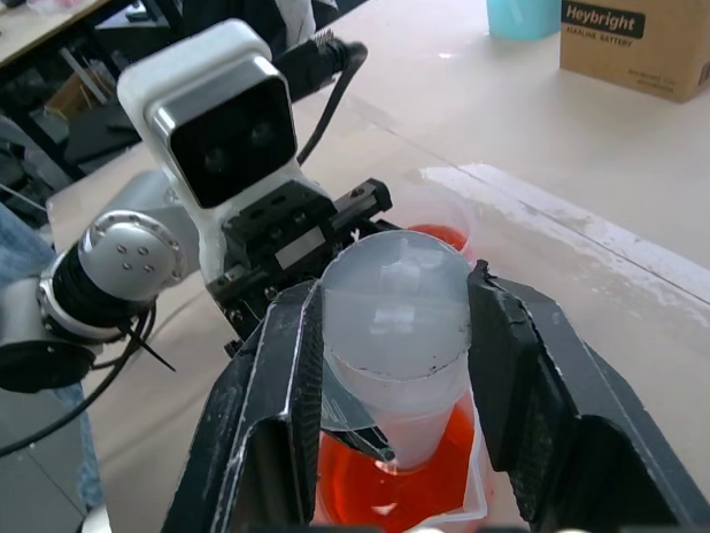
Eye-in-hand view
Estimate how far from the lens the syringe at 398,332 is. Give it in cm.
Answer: 10.8 cm
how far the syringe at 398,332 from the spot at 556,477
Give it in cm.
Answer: 5.0 cm
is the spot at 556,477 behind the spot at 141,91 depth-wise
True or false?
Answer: False
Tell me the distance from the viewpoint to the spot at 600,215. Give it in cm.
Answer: 32.3 cm
